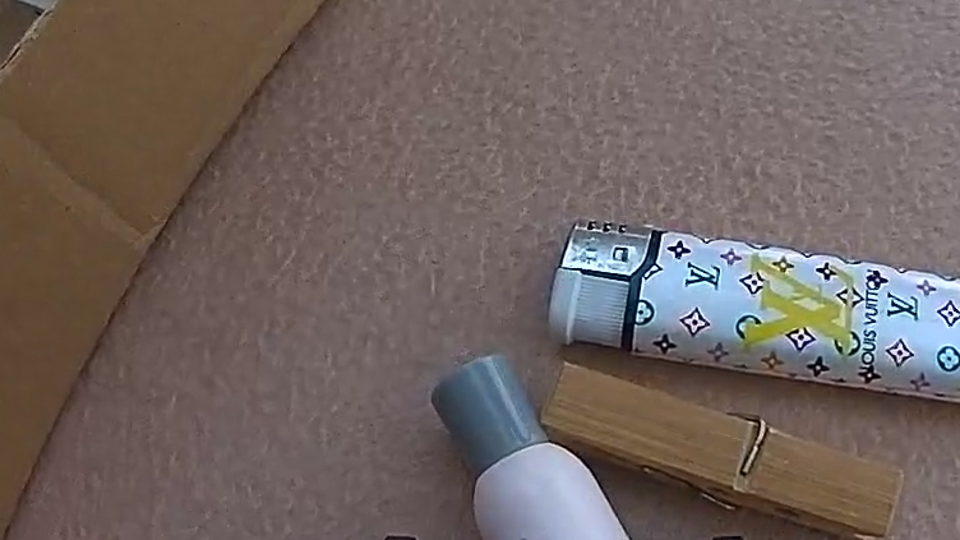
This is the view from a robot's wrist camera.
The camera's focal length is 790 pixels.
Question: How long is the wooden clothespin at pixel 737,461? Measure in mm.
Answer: 57 mm

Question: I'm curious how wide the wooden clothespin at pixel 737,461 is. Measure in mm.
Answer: 13 mm

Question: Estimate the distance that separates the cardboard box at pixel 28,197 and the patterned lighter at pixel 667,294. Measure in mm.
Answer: 114 mm

